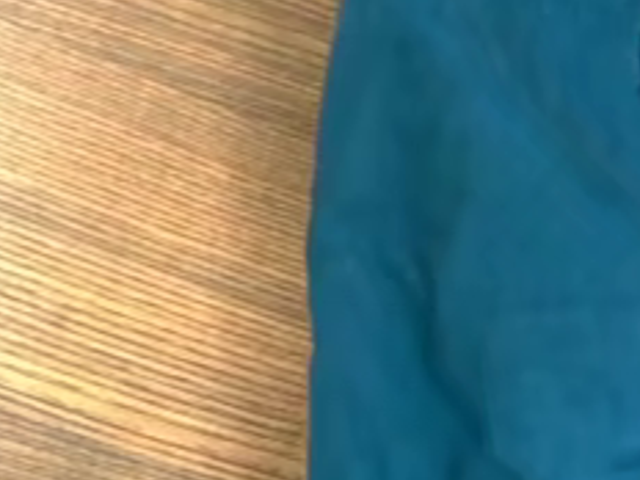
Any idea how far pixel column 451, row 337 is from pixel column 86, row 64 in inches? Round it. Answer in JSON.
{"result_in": 5}

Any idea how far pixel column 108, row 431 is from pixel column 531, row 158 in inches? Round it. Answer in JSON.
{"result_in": 6}

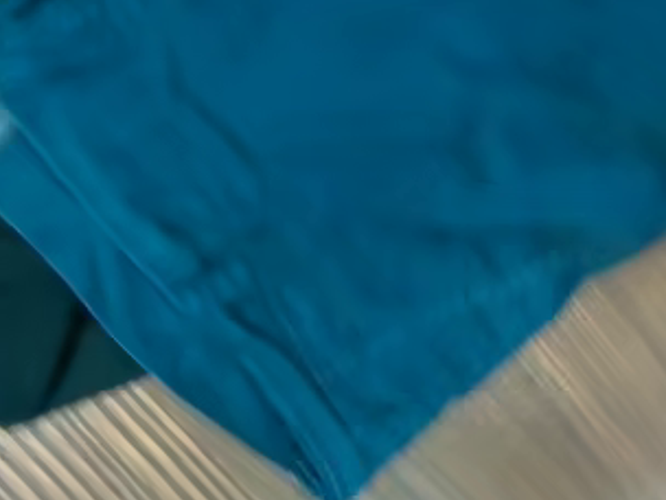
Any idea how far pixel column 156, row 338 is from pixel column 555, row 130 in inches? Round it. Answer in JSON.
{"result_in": 6}

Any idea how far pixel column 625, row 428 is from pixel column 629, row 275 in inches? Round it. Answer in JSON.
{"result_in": 3}

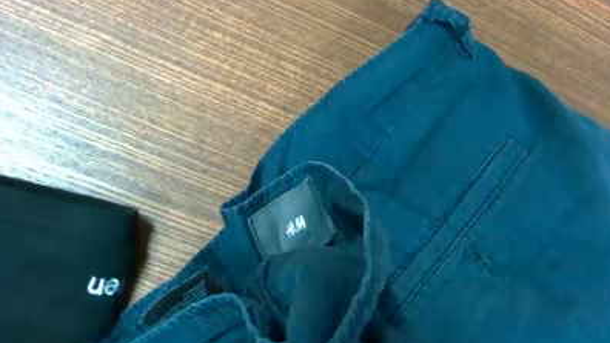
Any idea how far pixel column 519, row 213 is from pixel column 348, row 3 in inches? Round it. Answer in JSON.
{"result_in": 6}

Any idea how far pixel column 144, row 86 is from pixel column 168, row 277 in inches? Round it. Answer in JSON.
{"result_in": 4}

